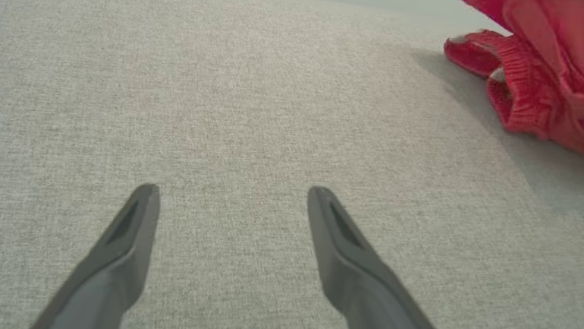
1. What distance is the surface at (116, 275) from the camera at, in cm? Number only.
7.0
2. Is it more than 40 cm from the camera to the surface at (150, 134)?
No
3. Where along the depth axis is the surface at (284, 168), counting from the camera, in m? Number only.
0.206
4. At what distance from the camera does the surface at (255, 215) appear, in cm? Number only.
18.0
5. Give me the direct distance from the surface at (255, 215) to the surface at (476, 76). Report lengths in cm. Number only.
27.4
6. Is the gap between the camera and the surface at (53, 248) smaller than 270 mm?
Yes
